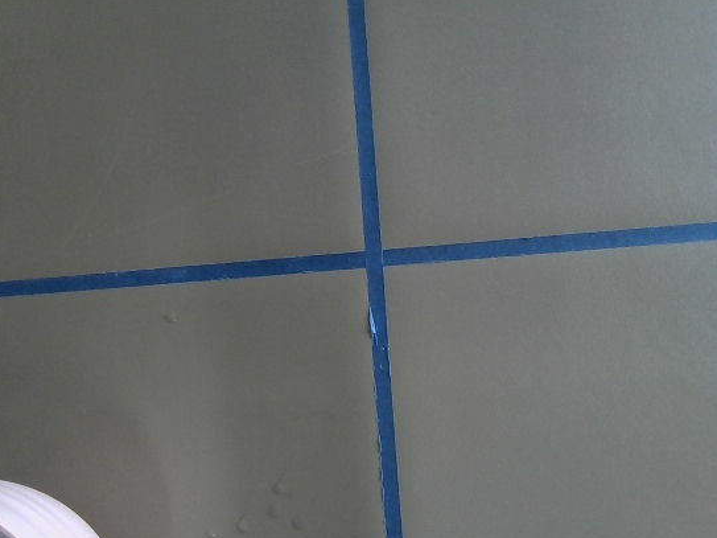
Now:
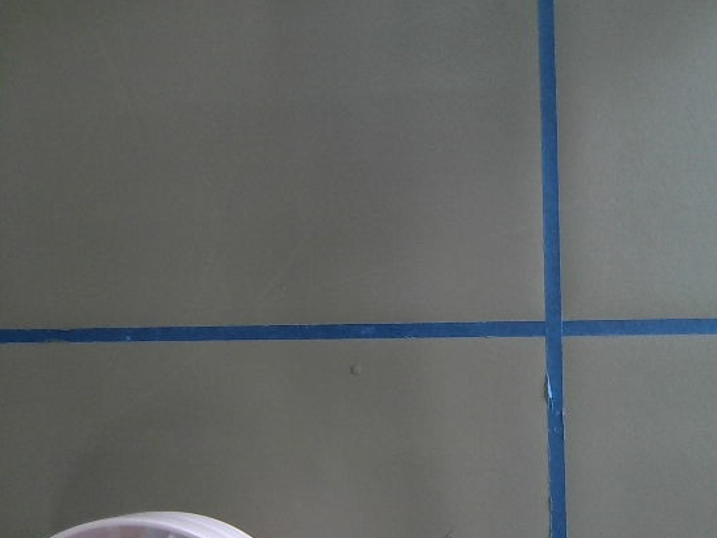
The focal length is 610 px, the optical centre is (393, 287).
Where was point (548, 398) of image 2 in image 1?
[372, 333]
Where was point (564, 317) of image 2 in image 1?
[384, 246]
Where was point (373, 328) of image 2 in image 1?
[185, 271]
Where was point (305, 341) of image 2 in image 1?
[115, 290]
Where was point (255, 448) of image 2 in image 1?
[71, 408]
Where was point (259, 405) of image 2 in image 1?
[72, 361]
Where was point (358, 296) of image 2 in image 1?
[167, 238]
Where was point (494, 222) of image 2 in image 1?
[306, 148]
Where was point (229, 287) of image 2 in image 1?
[31, 237]
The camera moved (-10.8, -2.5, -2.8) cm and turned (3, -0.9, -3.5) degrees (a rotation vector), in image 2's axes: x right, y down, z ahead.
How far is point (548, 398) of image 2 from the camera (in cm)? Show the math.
Match in image 1: (372, 333)
Lens distortion: small
Corrected for the turn = (372, 333) rotated by (-3, 0.9, 3.5) degrees = (378, 364)
Disparity in x = 378 - 548 = -170 px
Pixels from centre = 378 - 393 = -15 px
Depth = (focal length × move right - pixels from centre × move ahead) / disparity = (610 × (-10.8) - (-15) × (-2.8)) / (-170) = (-6588 - 42) / (-170) = -6630 / (-170) = 39.0 cm
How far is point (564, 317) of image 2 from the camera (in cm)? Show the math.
Match in image 1: (384, 246)
Lens distortion: small
Corrected for the turn = (384, 246) rotated by (-3, 0.9, 3.5) degrees = (395, 278)
Disparity in x = 395 - 564 = -169 px
Pixels from centre = 395 - 393 = 2 px
Depth = (focal length × move right - pixels from centre × move ahead) / disparity = (610 × (-10.8) - 2 × (-2.8)) / (-169) = (-6588 - (-5.6)) / (-169) = -6582.4 / (-169) = 38.9 cm
